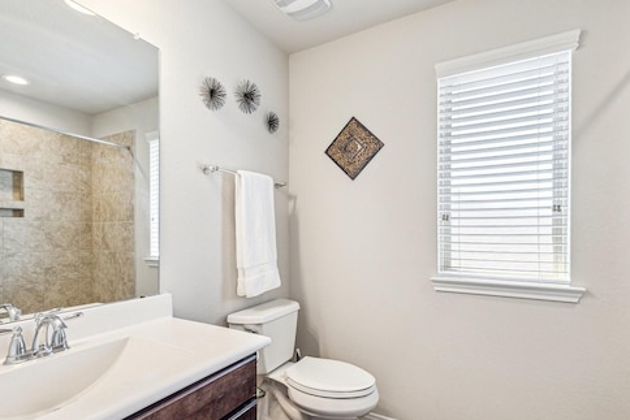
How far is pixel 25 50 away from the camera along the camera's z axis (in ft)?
3.62

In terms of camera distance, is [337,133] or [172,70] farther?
[337,133]

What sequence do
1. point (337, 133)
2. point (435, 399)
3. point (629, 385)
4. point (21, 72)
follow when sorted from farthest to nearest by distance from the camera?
point (337, 133) → point (435, 399) → point (629, 385) → point (21, 72)

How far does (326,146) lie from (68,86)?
1.35m

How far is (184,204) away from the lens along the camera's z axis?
5.06 feet

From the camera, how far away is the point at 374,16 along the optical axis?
195 centimetres

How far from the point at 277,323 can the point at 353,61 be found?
1.61 metres

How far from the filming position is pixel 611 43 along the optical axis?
4.95ft

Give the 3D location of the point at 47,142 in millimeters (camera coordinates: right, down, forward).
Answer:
(-879, -220, 1108)

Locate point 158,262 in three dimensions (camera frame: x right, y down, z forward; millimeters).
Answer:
(-662, 223, 1403)

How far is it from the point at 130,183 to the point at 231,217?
0.55 meters

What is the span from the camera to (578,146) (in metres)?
1.54

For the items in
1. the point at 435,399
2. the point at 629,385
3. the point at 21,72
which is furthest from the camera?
the point at 435,399

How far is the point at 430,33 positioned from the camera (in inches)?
74.7

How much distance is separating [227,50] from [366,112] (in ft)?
2.77

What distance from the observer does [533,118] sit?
1645mm

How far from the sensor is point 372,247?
199cm

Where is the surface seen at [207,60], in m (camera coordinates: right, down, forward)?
(-0.53, -0.74, 1.71)

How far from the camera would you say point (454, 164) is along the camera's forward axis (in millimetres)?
1810

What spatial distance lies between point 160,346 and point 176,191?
0.70 metres

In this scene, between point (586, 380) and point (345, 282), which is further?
point (345, 282)

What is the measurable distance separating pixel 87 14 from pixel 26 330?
1.10 m
